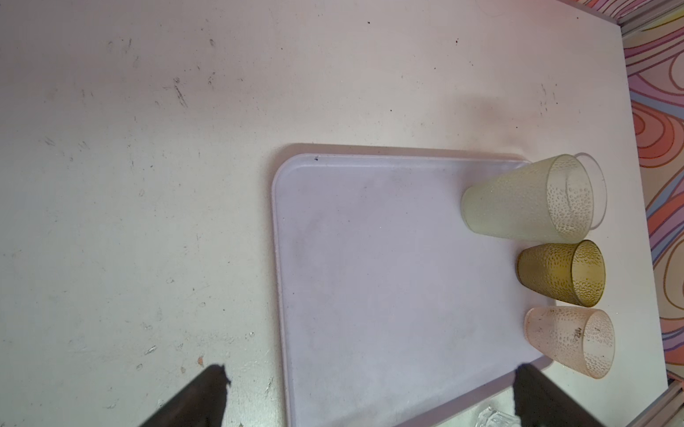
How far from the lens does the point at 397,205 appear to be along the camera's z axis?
1.040 ft

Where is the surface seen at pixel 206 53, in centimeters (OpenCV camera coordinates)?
(-11.1, -12.5, 25.9)

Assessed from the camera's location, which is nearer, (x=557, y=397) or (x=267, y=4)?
(x=557, y=397)

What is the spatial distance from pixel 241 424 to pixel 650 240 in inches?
32.97

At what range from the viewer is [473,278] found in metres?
0.35

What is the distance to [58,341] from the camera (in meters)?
0.21

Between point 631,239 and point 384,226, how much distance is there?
0.56 m

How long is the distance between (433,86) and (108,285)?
359 millimetres

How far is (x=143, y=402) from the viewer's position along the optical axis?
22.5 cm

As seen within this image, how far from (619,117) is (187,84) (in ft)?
2.43

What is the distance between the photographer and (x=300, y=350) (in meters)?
0.27

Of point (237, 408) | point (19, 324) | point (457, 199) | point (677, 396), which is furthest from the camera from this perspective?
point (677, 396)

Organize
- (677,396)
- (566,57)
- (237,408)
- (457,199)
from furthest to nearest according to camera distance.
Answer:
(677,396) > (566,57) > (457,199) > (237,408)

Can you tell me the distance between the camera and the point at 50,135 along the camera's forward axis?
0.22 m

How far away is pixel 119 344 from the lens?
0.22 m

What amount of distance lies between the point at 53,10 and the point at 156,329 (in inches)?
8.65

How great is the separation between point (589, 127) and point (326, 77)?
0.50m

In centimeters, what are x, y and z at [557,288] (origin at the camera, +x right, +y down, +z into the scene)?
(25.6, 8.3, 32.9)

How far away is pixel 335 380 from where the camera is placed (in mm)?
277

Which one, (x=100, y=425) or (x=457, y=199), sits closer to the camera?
(x=100, y=425)

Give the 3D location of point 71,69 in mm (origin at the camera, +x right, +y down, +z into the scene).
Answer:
(-187, -94, 225)

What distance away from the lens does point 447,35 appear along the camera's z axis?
37.0 centimetres
